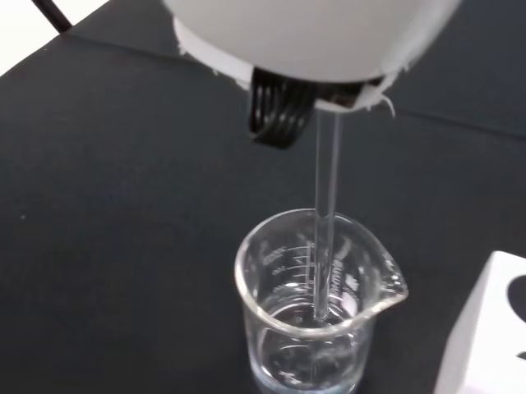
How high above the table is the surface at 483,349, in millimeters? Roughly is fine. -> 83 mm.
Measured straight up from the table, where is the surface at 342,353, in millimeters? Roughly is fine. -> 69 mm.
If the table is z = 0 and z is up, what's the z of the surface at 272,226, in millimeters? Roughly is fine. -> 92 mm.
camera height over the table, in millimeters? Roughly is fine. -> 278 mm.
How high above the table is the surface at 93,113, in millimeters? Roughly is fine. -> 0 mm.
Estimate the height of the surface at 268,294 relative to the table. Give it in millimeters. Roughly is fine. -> 41 mm.
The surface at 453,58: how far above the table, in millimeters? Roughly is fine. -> 0 mm.
